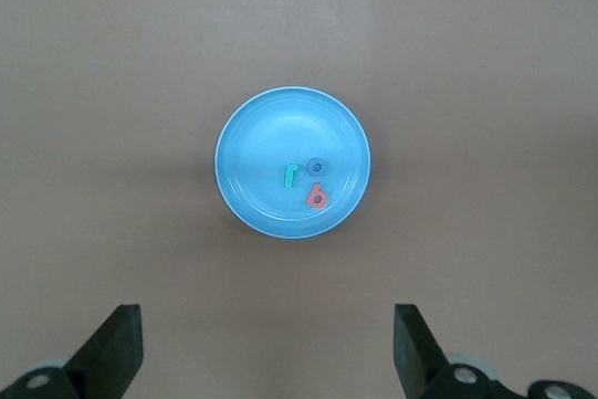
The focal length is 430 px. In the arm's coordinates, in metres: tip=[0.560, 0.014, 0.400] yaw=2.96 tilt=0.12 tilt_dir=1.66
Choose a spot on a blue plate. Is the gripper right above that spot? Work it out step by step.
Blue plate: pixel (260, 136)
Spot straight below the gripper: (278, 137)
Gap right in the image ≈ -0.024 m
Gap up in the image ≈ 0.003 m
Image right, in the arm's axes = (cos(yaw), sin(yaw)) = (cos(2.96), sin(2.96)) = (-0.984, 0.181)
Image up, in the arm's axes = (-sin(yaw), cos(yaw)) = (-0.181, -0.984)
Move = gap right * image right + gap up * image up = -0.024 * (-0.984, 0.181) + 0.003 * (-0.181, -0.984) = (0.023, -0.007) m
Target = tip + move = (0.560, 0.014) + (0.023, -0.007) = (0.583, 0.007) m
Length of the move = sqrt(0.023^2 + (-0.007)^2) = 0.024 m
Lined up (within 0.02 m)? 0.024 >= 0.02, so no
